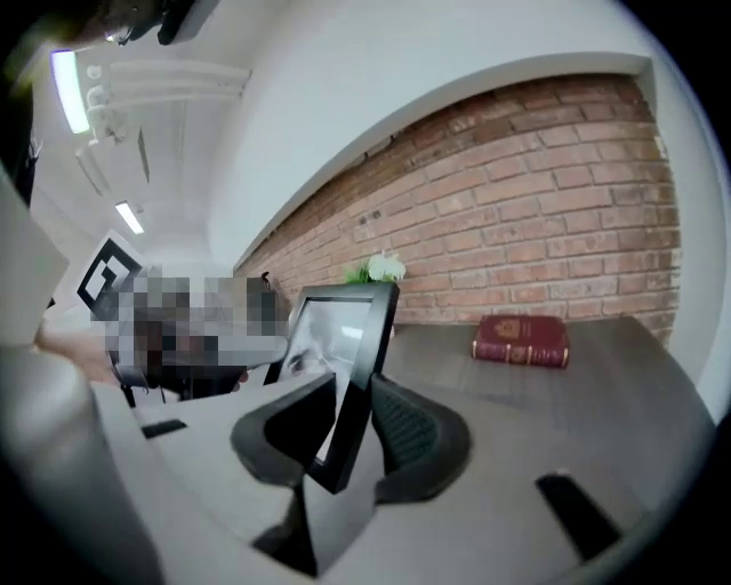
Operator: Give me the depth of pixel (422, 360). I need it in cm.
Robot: Approximately 43.2 cm.
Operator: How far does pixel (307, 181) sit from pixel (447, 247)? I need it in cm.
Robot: About 61.2 cm apart.
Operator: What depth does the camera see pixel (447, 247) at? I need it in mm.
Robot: Looks like 518 mm.
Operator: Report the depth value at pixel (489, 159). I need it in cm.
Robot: About 34.8 cm from the camera.
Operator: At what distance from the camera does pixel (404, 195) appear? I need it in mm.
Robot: It's about 553 mm away.
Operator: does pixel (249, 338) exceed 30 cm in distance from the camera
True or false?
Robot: false
